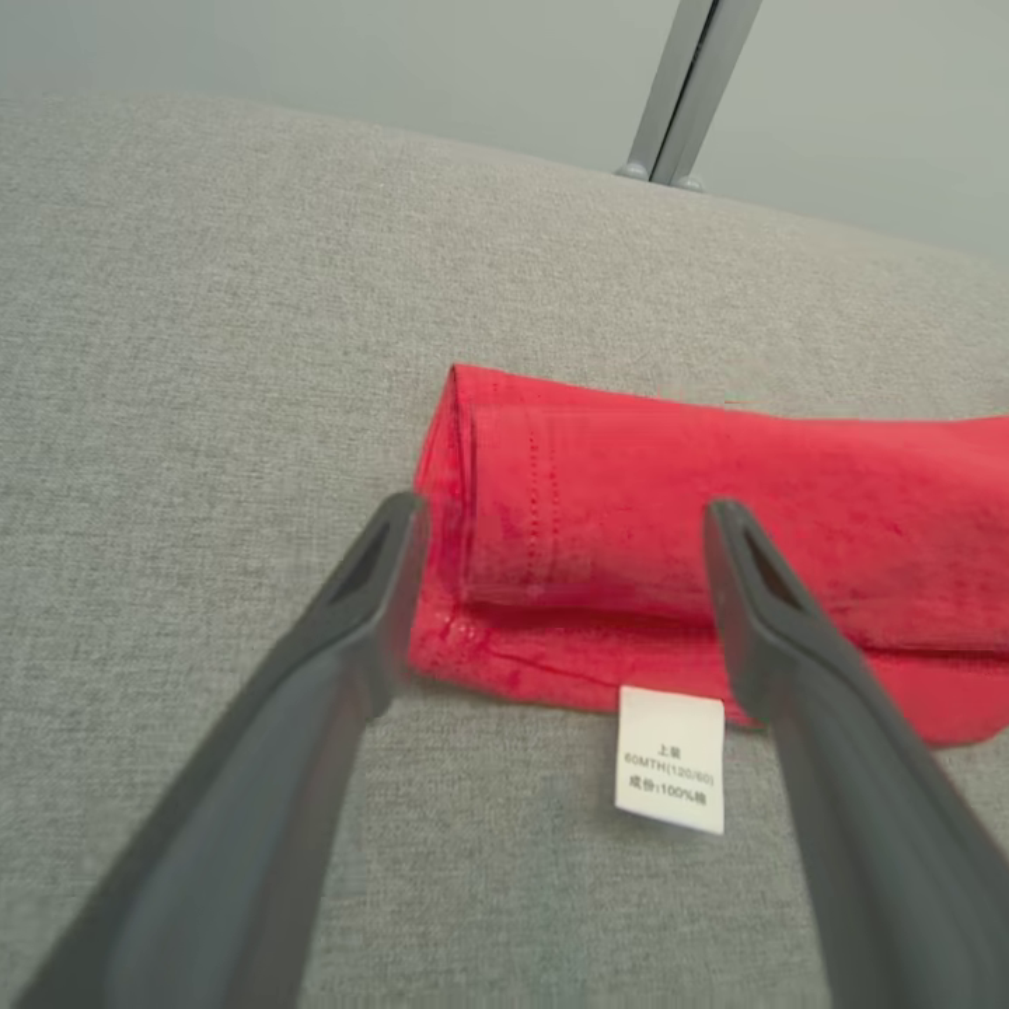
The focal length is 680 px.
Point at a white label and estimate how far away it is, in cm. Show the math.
Position in the image: (673, 723)
Edges: (668, 822), (675, 694)
Apparent size = √((675 - 668)² + (822 - 694)²) = 128 px
Physical size ≈ 2.9 cm
Depth = focal length · physical size / apparent size = 680 · 2.9 / 128 = 15.4 cm
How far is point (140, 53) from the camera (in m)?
0.610
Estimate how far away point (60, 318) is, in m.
0.205
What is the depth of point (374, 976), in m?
0.129
